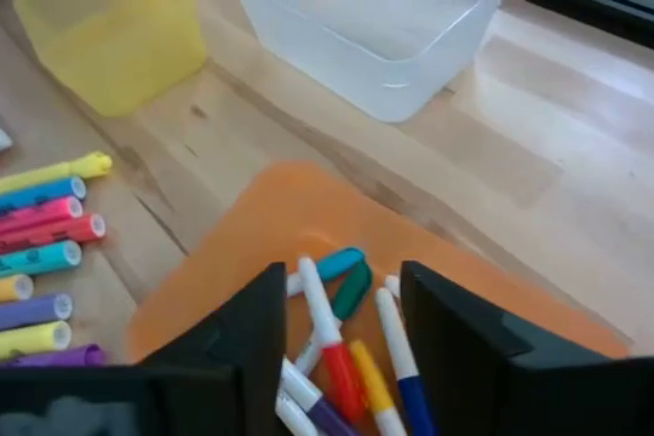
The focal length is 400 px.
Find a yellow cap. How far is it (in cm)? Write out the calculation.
Location: (379, 397)
Endpoints: (355, 340), (383, 409)
Apparent span = √((383 − 355)² + (409 − 340)²) = 74 px
True span ≈ 3.7 cm
Depth = focal length × true span ÷ apparent span = 400 × 3.7 ÷ 74 = 20.0 cm
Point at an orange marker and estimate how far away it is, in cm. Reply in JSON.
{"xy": [82, 229], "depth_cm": 27.9}
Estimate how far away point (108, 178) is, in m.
0.317
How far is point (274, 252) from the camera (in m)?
0.264
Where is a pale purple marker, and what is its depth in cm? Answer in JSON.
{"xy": [42, 309], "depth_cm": 25.3}
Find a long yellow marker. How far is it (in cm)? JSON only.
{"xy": [91, 165], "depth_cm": 30.9}
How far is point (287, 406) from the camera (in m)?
0.197
